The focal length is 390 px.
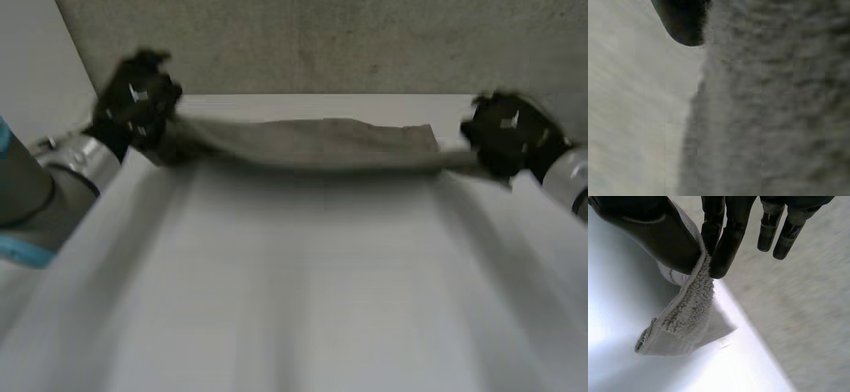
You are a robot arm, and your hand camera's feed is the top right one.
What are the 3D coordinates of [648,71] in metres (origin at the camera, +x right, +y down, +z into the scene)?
(-0.106, -0.041, 0.581)

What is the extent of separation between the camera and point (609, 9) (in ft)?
1.883

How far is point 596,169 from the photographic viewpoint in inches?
21.06

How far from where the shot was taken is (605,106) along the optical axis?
55.1 cm

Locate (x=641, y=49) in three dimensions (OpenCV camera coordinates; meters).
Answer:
(-0.117, -0.074, 0.582)

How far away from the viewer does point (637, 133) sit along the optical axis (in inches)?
22.11

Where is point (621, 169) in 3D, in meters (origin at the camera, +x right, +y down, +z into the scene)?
(-0.137, 0.100, 0.547)

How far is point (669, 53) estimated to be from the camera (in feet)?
1.959

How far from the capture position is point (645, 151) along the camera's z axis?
0.562m

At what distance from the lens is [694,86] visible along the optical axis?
1.979 feet

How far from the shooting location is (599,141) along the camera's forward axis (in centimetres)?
54.1

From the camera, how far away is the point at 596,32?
56.2cm
